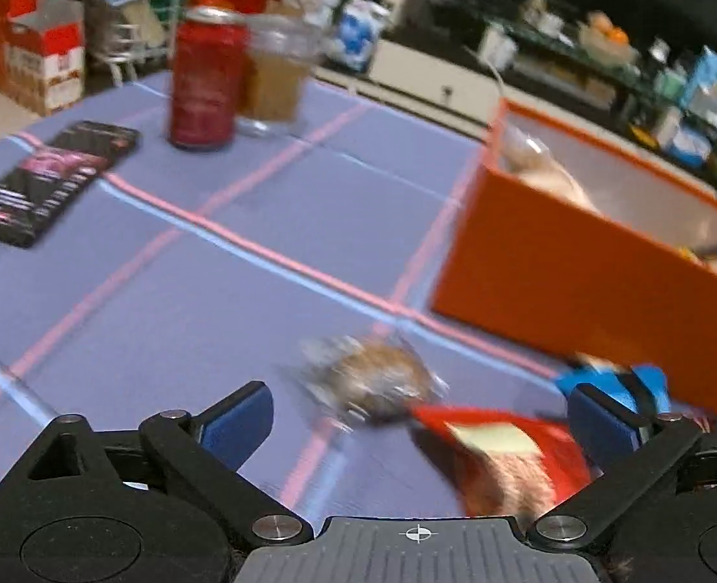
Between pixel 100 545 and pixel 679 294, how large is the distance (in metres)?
0.285

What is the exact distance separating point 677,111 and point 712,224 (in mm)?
1266

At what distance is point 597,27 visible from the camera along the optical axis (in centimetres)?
129.7

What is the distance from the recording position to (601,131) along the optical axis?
133.2 centimetres

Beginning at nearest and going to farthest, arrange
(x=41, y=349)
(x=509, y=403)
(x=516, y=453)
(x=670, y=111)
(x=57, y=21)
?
(x=516, y=453)
(x=41, y=349)
(x=509, y=403)
(x=57, y=21)
(x=670, y=111)

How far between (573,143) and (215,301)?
0.302 m

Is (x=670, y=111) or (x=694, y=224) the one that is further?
(x=670, y=111)

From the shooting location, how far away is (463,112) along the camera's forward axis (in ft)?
4.877

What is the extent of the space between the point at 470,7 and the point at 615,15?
54.3cm

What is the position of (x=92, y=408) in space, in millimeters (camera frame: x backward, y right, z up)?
(-197, -126, -55)

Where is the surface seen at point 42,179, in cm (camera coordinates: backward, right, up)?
(-29.4, -23.7, 7.8)

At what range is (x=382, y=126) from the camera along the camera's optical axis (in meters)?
0.510

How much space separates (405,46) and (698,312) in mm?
1463

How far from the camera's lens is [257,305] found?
0.272 m

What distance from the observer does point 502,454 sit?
184 mm

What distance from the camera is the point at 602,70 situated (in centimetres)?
131.4

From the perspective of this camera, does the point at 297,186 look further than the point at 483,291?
Yes

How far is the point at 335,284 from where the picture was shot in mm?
300

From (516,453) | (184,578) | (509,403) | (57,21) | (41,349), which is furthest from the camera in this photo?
(57,21)

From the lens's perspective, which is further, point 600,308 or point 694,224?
point 694,224

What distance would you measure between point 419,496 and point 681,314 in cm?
18.5

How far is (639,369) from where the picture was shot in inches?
9.34

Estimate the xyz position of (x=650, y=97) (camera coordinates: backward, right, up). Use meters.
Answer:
(-1.311, 0.967, 0.658)
